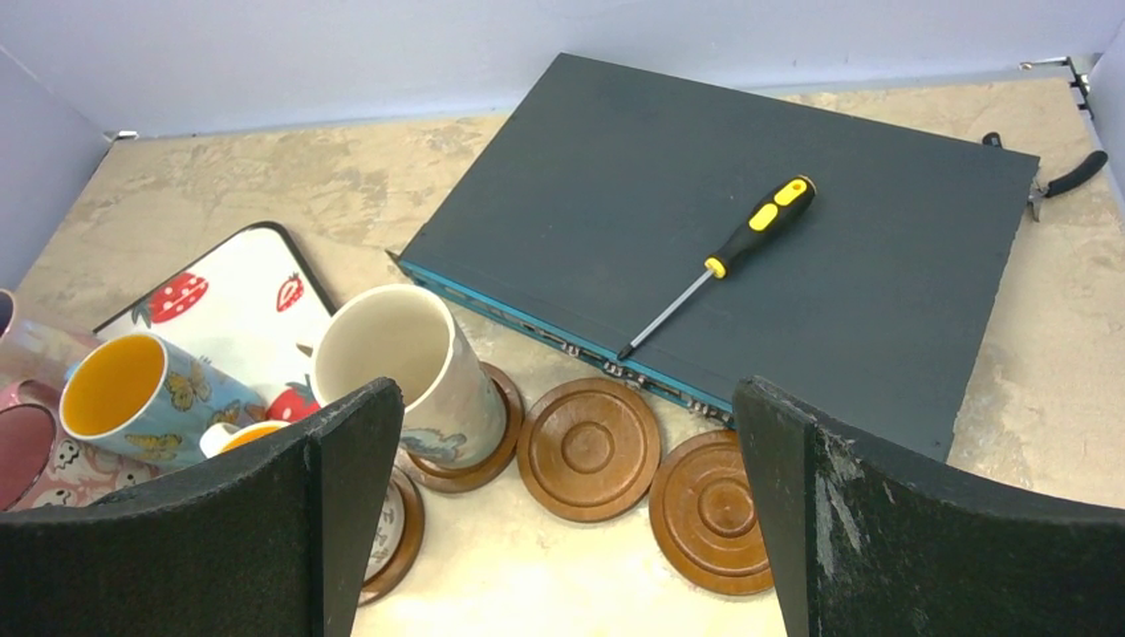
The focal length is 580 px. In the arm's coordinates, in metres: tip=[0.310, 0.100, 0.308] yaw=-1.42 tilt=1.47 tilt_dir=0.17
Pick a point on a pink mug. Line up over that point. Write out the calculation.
Pink mug: pixel (60, 471)
Where the gripper would land: (664, 576)
Error right in the picture ≈ -0.395 m
Error up in the picture ≈ 0.062 m
Picture right, in the arm's axes = (cos(yaw), sin(yaw)) = (cos(-1.42), sin(-1.42)) = (0.150, -0.989)
Picture up, in the arm's axes = (-sin(yaw), cos(yaw)) = (0.989, 0.150)
Move = error right × picture right + error up × picture up = -0.395 × (0.150, -0.989) + 0.062 × (0.989, 0.150) = (0.002, 0.400) m
New position = tip + move = (0.310, 0.100) + (0.002, 0.400) = (0.312, 0.500) m
Length of the move = √(0.002² + 0.400²) = 0.400 m
Lined up already (within 0.02 m)? 0.400 ≥ 0.02, so no
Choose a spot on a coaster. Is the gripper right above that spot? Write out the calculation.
Coaster: pixel (588, 457)
Where the gripper would land: (664, 576)
Error right in the picture ≈ -0.049 m
Error up in the picture ≈ 0.084 m
Picture right, in the arm's axes = (cos(yaw), sin(yaw)) = (cos(-1.42), sin(-1.42)) = (0.150, -0.989)
Picture up, in the arm's axes = (-sin(yaw), cos(yaw)) = (0.989, 0.150)
Move = error right × picture right + error up × picture up = -0.049 × (0.150, -0.989) + 0.084 × (0.989, 0.150) = (0.076, 0.061) m
New position = tip + move = (0.310, 0.100) + (0.076, 0.061) = (0.386, 0.161) m
Length of the move = √(0.076² + 0.061²) = 0.097 m
Lined up (within 0.02 m)? 0.097 ≥ 0.02, so no
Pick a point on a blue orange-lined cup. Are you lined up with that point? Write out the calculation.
Blue orange-lined cup: pixel (142, 370)
Where the gripper would land: (664, 576)
Error right in the picture ≈ -0.378 m
Error up in the picture ≈ 0.143 m
Picture right, in the arm's axes = (cos(yaw), sin(yaw)) = (cos(-1.42), sin(-1.42)) = (0.150, -0.989)
Picture up, in the arm's axes = (-sin(yaw), cos(yaw)) = (0.989, 0.150)
Move = error right × picture right + error up × picture up = -0.378 × (0.150, -0.989) + 0.143 × (0.989, 0.150) = (0.085, 0.395) m
New position = tip + move = (0.310, 0.100) + (0.085, 0.395) = (0.395, 0.495) m
Length of the move = √(0.085² + 0.395²) = 0.404 m
Lined up (within 0.02 m)? 0.404 ≥ 0.02, so no
